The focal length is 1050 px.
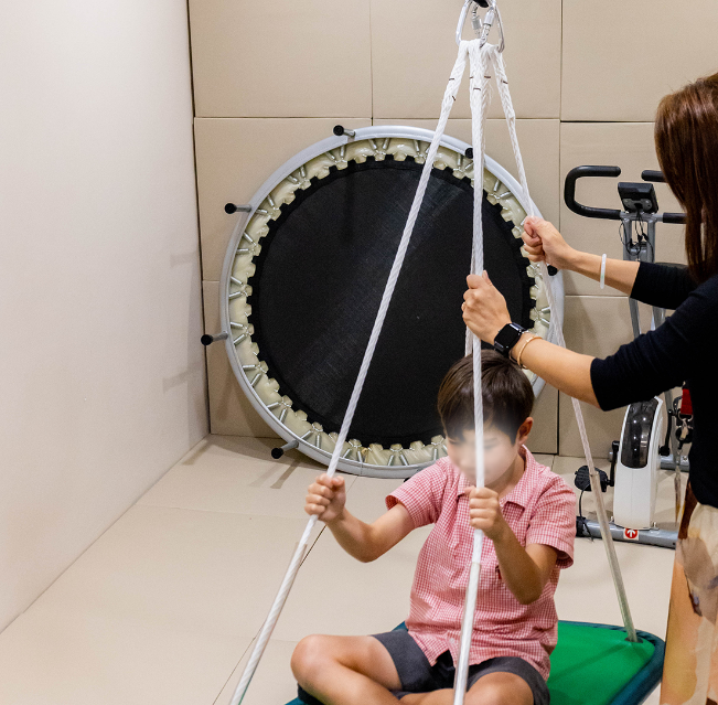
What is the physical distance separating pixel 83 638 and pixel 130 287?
124 centimetres

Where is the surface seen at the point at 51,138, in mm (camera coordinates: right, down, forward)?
(-851, -591, 3013)

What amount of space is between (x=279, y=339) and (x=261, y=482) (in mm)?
523

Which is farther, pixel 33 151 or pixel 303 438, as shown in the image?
pixel 303 438

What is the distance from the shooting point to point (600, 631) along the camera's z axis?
232 cm

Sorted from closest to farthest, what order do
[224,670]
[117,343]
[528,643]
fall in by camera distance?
1. [528,643]
2. [224,670]
3. [117,343]

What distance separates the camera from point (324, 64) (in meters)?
3.84

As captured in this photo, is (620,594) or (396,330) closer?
(620,594)

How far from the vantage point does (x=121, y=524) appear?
3411 mm

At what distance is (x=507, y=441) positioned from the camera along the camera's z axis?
193cm

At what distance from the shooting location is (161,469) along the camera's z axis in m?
3.81

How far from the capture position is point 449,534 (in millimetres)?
2008

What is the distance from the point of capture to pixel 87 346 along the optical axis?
3.23 metres

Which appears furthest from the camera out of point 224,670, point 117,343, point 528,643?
point 117,343

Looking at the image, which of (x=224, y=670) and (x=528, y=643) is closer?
(x=528, y=643)

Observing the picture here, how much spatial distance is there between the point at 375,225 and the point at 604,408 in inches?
92.0

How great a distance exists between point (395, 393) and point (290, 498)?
52 cm

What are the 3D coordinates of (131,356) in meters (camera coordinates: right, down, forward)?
(-0.75, 0.02, 3.55)

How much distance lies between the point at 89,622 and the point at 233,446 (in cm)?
136

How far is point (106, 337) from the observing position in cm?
336

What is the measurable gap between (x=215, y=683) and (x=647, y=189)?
1.80 metres

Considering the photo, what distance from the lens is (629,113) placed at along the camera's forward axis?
360cm

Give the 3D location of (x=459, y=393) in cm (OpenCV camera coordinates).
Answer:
(18, 7, 189)
